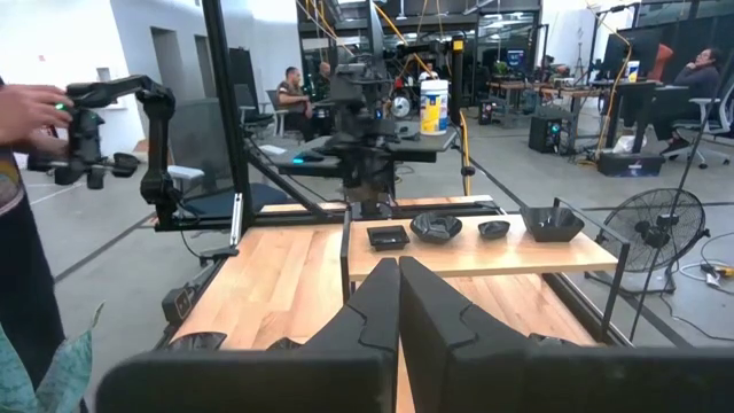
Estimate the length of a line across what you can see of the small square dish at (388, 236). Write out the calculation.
True size ≈ 6.1 cm
Edges: (369, 240), (407, 236)
Size in the image = sqrt((407 - 369)^2 + (240 - 236)^2) = 38 px
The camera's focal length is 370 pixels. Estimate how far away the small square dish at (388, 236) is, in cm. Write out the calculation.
Depth = focal length * true size / size in the image = 370 * 6.1 / 38 = 59.4 cm
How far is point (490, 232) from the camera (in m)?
0.61
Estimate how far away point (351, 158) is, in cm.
80.8
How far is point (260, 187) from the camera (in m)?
1.19
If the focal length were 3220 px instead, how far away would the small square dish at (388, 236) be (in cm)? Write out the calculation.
Depth = focal length * true size / size in the image = 3220 * 6.1 / 38 = 516.9 cm
